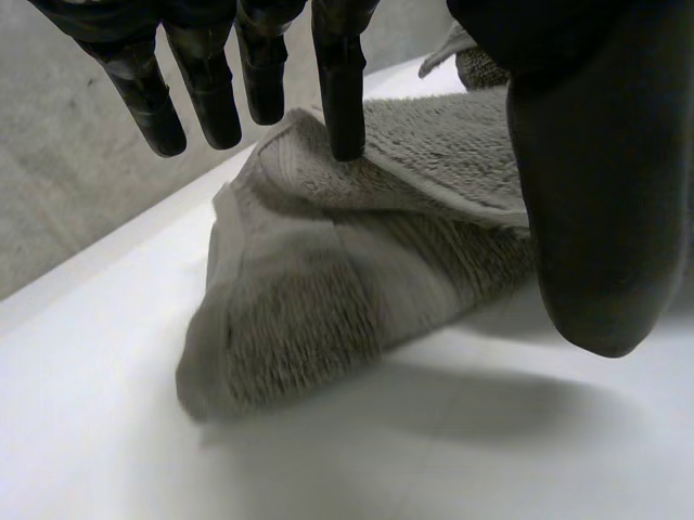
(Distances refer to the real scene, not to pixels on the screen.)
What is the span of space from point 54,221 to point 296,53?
19.47 inches

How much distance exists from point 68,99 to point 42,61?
44mm

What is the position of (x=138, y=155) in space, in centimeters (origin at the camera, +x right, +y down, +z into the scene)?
(-28.4, -14.7, 57.3)

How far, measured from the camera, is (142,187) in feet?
1.902

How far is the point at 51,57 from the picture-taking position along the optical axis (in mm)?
496

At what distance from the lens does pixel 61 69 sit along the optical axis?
19.79 inches

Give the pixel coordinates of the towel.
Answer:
[324, 293]

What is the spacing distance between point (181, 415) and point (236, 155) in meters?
0.506

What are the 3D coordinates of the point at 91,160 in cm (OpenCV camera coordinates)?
(-32.3, -13.0, 53.1)

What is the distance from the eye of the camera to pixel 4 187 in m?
0.469

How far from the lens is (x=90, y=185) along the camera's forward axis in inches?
20.93

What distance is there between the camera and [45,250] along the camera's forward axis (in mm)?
499

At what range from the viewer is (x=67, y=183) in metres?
0.514

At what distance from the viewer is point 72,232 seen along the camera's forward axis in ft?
1.702
